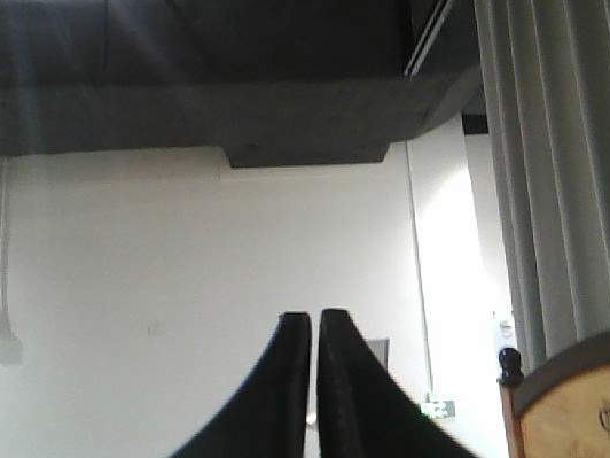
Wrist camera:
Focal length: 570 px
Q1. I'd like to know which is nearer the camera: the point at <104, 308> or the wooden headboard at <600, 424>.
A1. the wooden headboard at <600, 424>

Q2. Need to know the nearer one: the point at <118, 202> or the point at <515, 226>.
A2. the point at <515, 226>

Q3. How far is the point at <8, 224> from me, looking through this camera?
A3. 3.16 m

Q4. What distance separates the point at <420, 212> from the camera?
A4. 3.22 m

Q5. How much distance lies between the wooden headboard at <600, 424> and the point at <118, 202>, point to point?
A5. 2.62 m

